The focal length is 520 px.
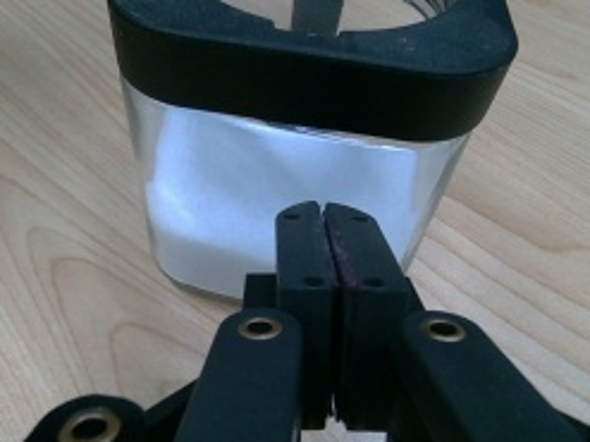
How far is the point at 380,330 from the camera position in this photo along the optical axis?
7.7 centimetres

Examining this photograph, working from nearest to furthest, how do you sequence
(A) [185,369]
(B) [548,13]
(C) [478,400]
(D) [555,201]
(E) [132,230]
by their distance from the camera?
1. (C) [478,400]
2. (A) [185,369]
3. (E) [132,230]
4. (D) [555,201]
5. (B) [548,13]

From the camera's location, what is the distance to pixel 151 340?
0.14m

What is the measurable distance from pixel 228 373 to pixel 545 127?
0.643ft

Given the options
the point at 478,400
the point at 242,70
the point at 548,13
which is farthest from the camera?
the point at 548,13

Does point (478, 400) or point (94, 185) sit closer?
point (478, 400)

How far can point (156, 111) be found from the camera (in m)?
0.10

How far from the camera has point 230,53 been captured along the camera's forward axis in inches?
3.28

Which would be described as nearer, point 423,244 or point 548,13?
point 423,244

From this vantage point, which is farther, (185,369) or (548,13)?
(548,13)

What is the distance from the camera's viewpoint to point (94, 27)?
0.23 meters

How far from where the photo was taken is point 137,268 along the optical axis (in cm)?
14.9

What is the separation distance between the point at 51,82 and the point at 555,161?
0.650ft

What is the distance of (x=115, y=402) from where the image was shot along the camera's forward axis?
0.200 feet

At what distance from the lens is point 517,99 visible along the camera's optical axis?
0.740ft

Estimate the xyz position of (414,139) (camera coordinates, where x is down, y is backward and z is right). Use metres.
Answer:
(-0.014, -0.093, 0.021)

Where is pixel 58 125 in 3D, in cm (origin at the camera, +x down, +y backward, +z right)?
(-3.5, -18.6, -8.6)

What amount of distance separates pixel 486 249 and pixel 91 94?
155 millimetres

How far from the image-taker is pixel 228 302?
0.14 meters

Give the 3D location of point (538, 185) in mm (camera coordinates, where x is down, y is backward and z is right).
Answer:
(-13, -191, 88)

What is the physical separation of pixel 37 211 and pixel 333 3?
0.352 ft

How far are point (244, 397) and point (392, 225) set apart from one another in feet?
0.22

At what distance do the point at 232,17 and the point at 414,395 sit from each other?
0.211ft
